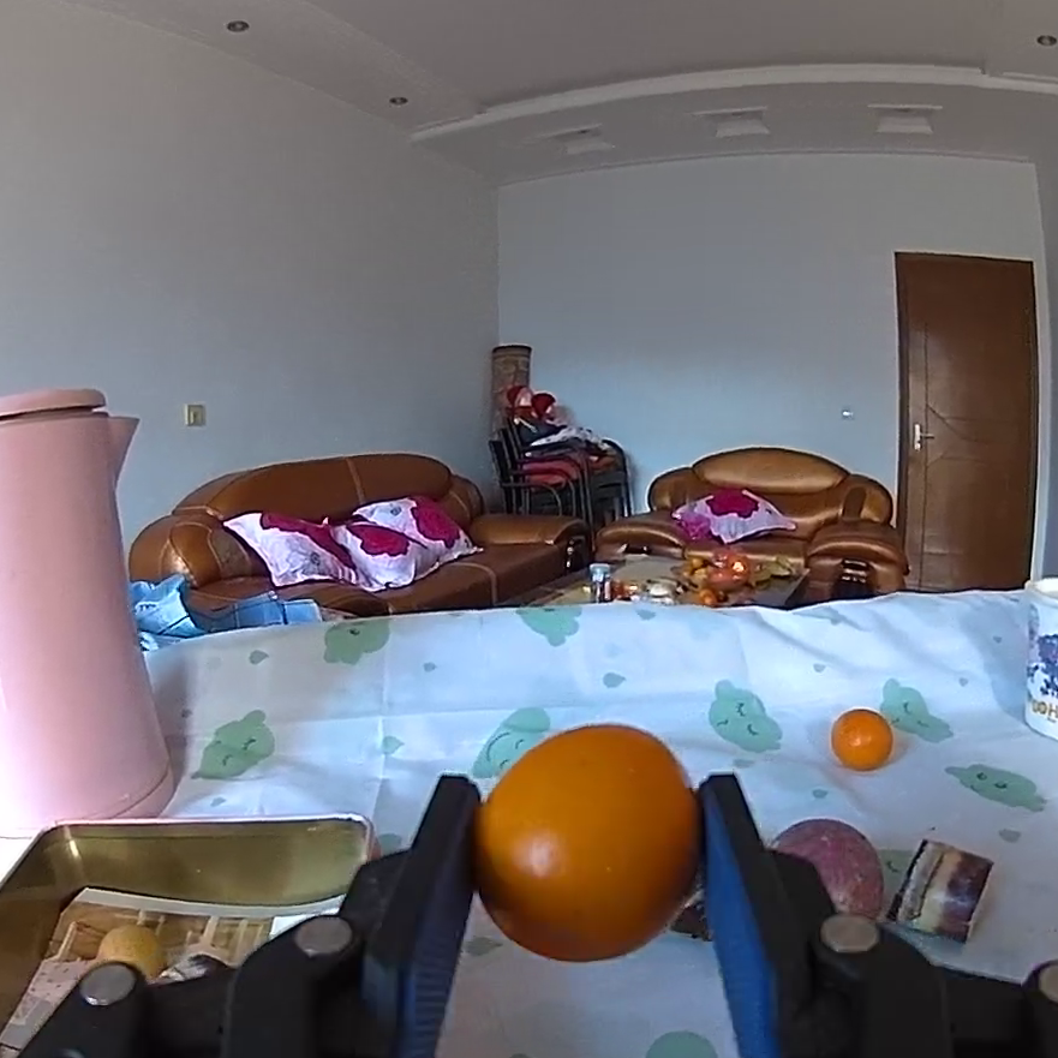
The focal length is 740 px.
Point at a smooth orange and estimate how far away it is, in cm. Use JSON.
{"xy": [591, 826], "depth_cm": 10.1}
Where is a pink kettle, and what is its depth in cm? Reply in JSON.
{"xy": [43, 729], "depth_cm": 28.7}
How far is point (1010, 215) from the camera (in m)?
3.456
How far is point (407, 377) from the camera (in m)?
3.915
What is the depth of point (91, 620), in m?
0.308
